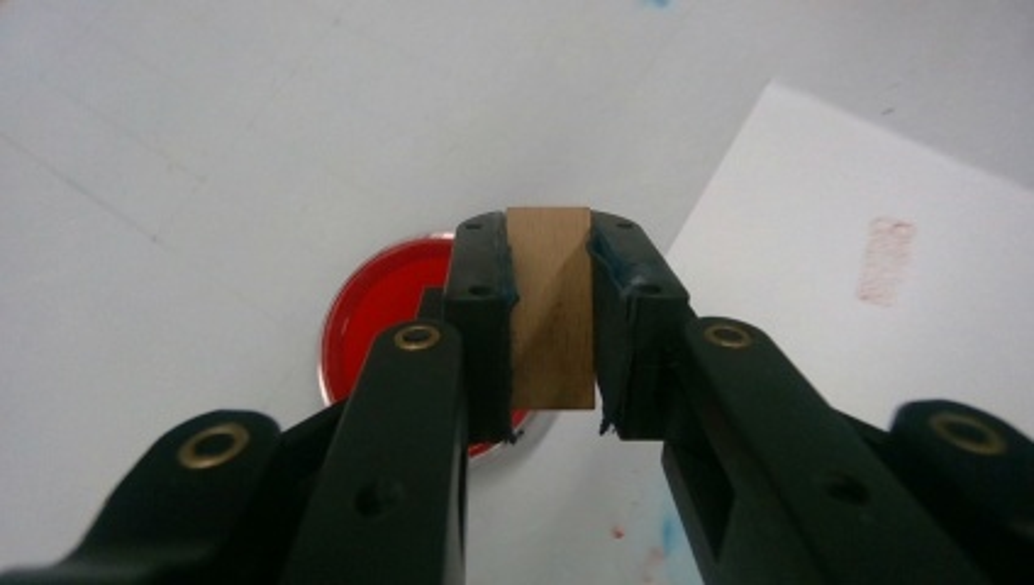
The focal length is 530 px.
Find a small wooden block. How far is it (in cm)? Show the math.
Location: (547, 230)
Opposite edges: (548, 207), (554, 407)
Apparent size = sqrt((554 - 548)^2 + (407 - 207)^2) = 200 px
Real size ≈ 3.8 cm
Depth = focal length * real size / apparent size = 530 * 3.8 / 200 = 10.1 cm
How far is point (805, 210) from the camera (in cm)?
19.0
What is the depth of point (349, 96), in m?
0.22
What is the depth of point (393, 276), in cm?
18.3
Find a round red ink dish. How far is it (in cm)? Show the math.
Location: (408, 269)
Opposite edges: (319, 370), (437, 234)
Apparent size = sqrt((437 - 319)^2 + (370 - 234)^2) = 180 px
Real size ≈ 6.0 cm
Depth = focal length * real size / apparent size = 530 * 6.0 / 180 = 17.7 cm
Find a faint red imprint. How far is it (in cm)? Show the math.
Location: (891, 232)
Opposite edges: (864, 256), (904, 266)
Apparent size = sqrt((904 - 864)^2 + (266 - 256)^2) = 41 px
Real size ≈ 1.4 cm
Depth = focal length * real size / apparent size = 530 * 1.4 / 41 = 18.1 cm
